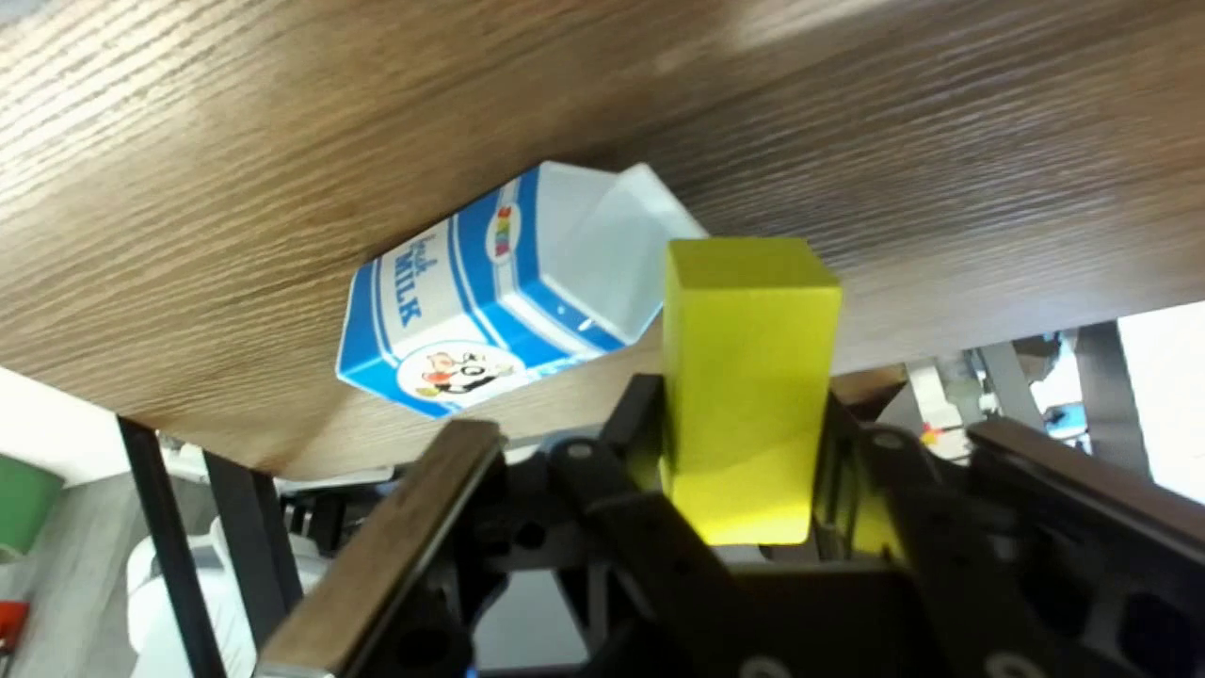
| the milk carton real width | 0.052m |
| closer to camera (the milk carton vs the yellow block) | the yellow block |
